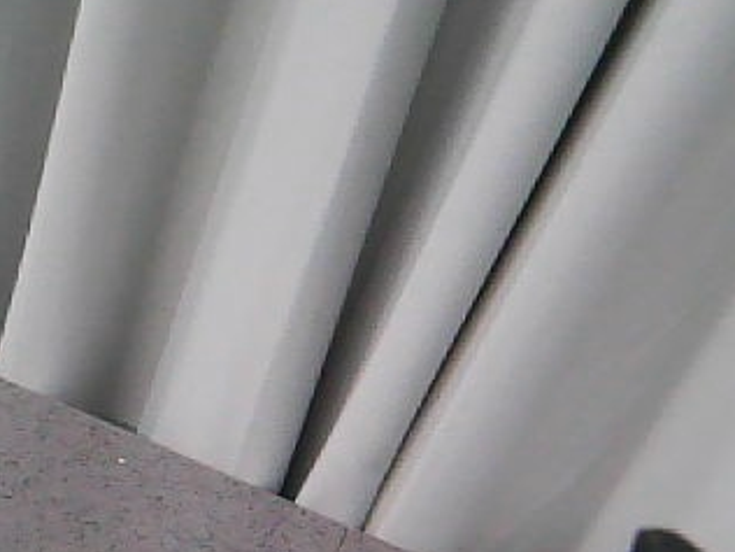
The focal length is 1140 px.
the surface at column 105, row 3 to the surface at column 96, row 525 straight line (cm): 26.3
lens-to-surface at column 124, row 220 distance (cm): 63.8
the surface at column 384, row 136 camera range (cm): 57.1
sensor-to-surface at column 659, row 78 distance (cm): 52.9
the surface at column 105, row 3 range from camera (cm): 56.5
depth at the surface at column 577, row 513 (cm): 66.9
